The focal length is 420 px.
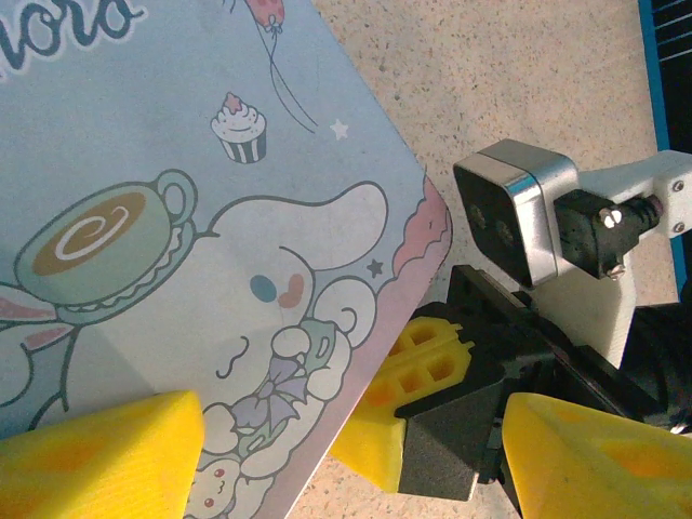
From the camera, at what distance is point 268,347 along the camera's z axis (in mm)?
107

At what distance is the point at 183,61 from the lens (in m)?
0.10

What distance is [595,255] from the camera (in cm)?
11.7

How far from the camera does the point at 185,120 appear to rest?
0.10m

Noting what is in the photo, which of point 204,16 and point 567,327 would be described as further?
point 567,327

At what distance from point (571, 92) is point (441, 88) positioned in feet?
0.55

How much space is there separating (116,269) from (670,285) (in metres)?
0.59

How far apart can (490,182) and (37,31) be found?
0.12 metres

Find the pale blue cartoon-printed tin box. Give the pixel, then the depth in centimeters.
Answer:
(162, 216), 9.2 centimeters

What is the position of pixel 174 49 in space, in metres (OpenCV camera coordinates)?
(-0.039, -0.047, 0.094)

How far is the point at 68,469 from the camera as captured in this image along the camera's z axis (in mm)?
61

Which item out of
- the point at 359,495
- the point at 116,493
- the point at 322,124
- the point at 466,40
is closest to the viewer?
the point at 116,493

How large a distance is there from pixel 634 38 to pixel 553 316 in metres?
0.43

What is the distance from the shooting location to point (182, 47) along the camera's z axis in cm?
9.5

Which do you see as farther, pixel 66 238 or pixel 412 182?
pixel 412 182

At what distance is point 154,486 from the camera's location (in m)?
0.07

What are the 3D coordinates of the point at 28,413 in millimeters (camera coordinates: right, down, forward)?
(-60, 29, 78)

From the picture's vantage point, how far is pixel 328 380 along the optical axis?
0.382 feet
